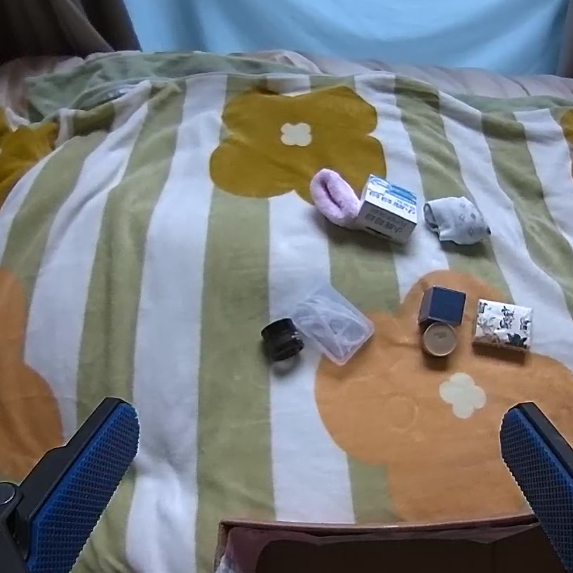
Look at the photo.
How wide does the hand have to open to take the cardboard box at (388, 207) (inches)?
2.7 inches.

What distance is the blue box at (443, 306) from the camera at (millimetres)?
423 millimetres.

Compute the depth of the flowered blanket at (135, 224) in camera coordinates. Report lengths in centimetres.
46.4 centimetres.

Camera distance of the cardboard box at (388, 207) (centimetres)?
47.3 centimetres.

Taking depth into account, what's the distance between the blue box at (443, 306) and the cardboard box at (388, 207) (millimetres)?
127 millimetres.

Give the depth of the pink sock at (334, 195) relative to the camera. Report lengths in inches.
19.5 inches.

